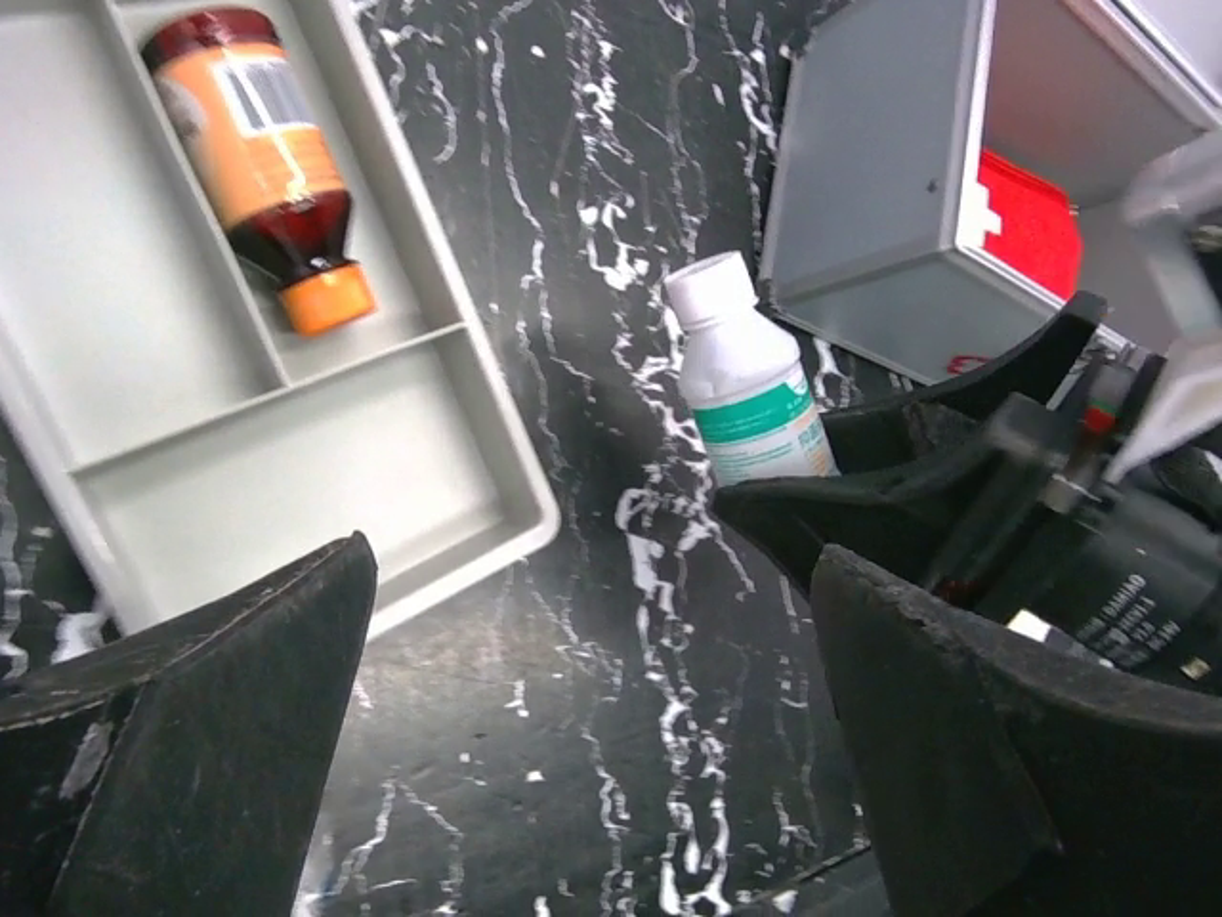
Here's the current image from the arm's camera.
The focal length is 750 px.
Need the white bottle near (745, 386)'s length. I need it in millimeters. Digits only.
78
